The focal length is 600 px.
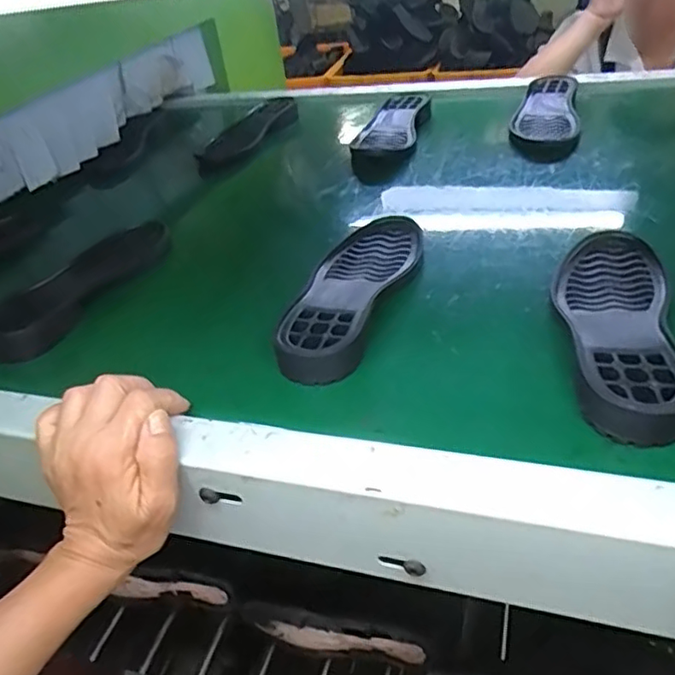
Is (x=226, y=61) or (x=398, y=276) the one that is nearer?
(x=398, y=276)

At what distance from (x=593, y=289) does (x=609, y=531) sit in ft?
0.766

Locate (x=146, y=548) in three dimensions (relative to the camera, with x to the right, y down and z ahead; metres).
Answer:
(-0.118, 0.130, 0.373)

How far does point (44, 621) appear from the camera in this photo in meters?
0.335

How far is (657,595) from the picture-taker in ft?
1.008

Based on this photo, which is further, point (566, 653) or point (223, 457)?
point (566, 653)

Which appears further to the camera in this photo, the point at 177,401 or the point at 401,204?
the point at 401,204

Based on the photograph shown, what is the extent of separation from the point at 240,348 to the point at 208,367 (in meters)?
0.101

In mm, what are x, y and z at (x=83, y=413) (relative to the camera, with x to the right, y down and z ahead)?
(-157, 47, 372)

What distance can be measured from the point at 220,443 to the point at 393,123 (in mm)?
622

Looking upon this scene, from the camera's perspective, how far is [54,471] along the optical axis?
0.368 meters

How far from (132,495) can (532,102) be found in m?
0.749

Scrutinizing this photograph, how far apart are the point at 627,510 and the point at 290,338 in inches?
9.38

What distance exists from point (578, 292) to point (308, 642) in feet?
1.400

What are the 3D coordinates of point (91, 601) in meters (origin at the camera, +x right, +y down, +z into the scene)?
(-0.146, 0.157, 0.359)

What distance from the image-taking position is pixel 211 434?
1.253ft

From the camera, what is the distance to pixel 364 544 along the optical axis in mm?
364

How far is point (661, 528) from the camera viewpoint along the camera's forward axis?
0.290 m

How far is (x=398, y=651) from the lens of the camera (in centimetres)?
59.3

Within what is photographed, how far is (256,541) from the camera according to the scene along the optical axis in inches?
15.41

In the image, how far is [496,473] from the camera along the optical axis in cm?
32.8

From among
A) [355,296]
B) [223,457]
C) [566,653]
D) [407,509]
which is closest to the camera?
[407,509]

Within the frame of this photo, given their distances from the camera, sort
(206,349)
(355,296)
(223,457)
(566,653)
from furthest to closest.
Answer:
(206,349) → (566,653) → (355,296) → (223,457)
